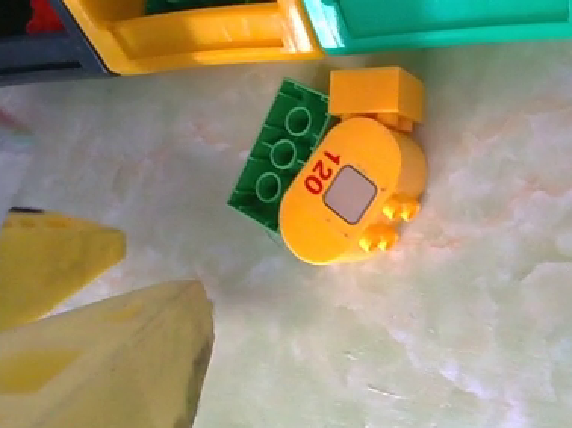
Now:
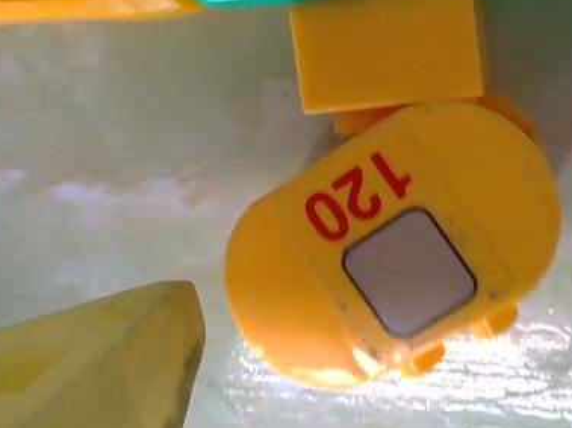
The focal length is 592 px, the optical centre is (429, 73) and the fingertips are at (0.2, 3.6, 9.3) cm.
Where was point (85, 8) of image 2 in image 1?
[279, 51]
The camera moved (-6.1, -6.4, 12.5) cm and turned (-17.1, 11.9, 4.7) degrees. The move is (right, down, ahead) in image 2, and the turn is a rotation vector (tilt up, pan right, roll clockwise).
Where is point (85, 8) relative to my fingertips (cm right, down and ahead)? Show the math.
In image 1: (279, 51)
Lens distortion: small
Corrected for the turn = (279, 51) rotated by (17.1, -11.9, -4.7) degrees = (115, -124)
Parallax in y = -124 - 8 = -132 px
Pixels from centre = -124 - 73 = -197 px
Depth = (focal length * move down - pixels from centre * move ahead) / parallax = (592 * (-6.4) - (-197) * 12.5) / (-132) = (-3788.8 - (-2462.5)) / (-132) = -1326.3 / (-132) = 10.0 cm
Right of the camera = (x - centre x) * depth / focal length = (85 - 429) * 10.0 / 592 = -5.8 cm
Down from the camera = (y - centre y) * depth / focal length = (8 - 73) * 10.0 / 592 = -1.1 cm
Offset = (right, down, depth) - fingertips = (-5.8, -1.1, 10.0) - (0.2, 3.6, 9.3) = (-6.0, -4.7, 0.7) cm
Is that point where the fingertips would close? no
